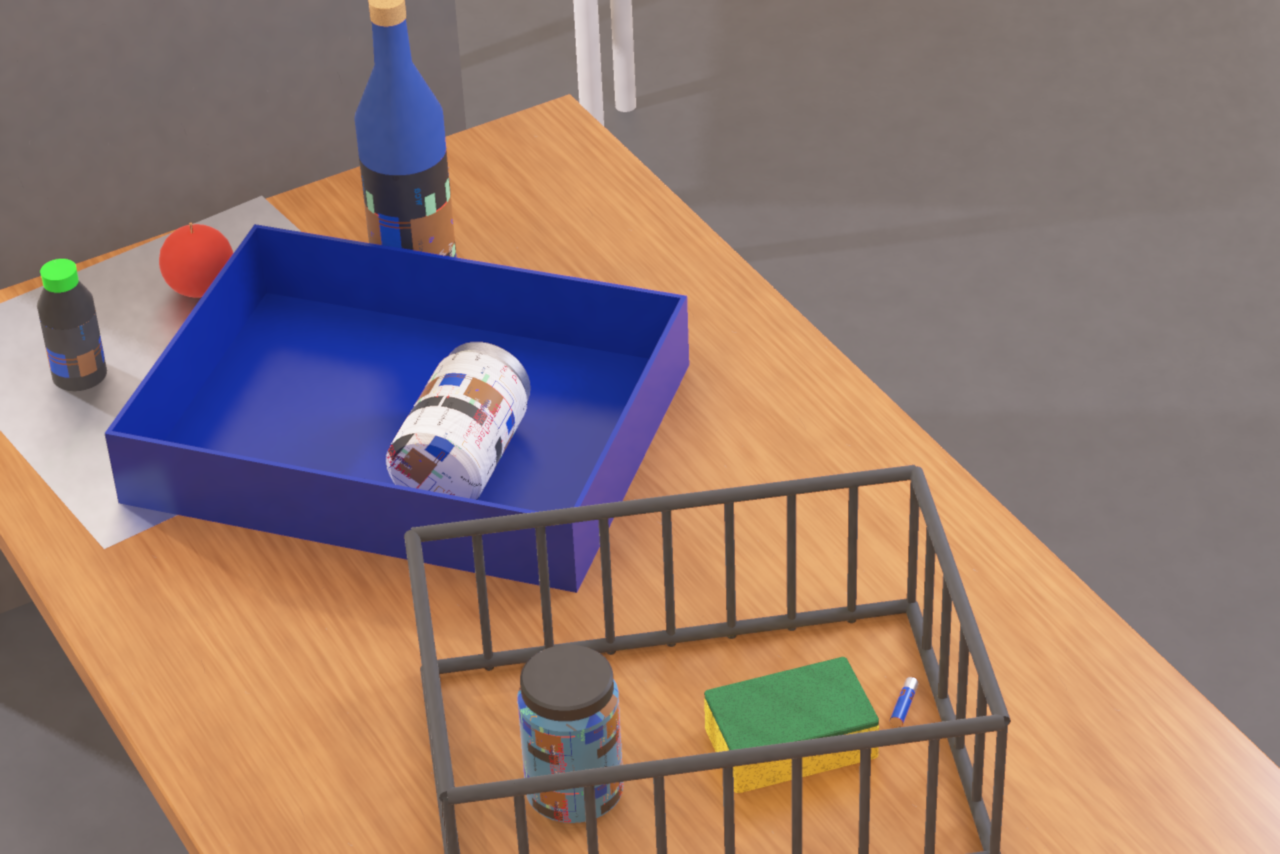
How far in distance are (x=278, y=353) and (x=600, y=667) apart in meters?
0.608

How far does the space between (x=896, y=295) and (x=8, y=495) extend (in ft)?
4.817

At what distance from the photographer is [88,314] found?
2.465 m

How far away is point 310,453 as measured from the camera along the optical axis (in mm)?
2421

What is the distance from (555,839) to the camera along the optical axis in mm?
2082

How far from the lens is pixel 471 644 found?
2241 mm

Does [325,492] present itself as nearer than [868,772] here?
No

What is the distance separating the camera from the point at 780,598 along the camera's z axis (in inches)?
89.34

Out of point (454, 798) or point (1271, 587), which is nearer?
point (454, 798)

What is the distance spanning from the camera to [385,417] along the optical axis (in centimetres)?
245.5

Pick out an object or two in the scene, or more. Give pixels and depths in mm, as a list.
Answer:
- bottle (70, 328): 2460 mm

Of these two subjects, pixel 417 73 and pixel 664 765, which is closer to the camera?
pixel 664 765

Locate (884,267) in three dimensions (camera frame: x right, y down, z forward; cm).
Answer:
(30.6, -20.0, 362.8)

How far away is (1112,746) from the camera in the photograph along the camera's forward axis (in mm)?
2134

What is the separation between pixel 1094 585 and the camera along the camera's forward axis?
3166 mm

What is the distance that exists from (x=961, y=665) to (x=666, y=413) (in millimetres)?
474

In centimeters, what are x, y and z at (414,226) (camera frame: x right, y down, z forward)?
(-19.5, -17.4, 250.9)

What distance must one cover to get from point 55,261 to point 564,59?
5.446 ft
